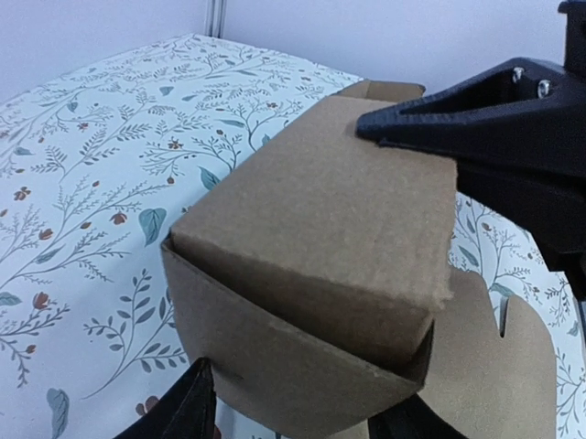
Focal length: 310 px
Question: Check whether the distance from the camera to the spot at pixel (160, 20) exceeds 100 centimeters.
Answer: no

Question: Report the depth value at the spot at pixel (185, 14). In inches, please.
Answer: I'd estimate 20.8 inches.

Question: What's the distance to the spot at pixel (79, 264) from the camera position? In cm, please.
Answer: About 15.9 centimeters.

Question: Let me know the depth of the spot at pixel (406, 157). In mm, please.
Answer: It's roughly 83 millimeters from the lens.

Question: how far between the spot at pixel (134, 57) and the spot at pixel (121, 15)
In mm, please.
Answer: The distance is about 85 millimeters.

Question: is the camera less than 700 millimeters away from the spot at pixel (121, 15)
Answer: yes

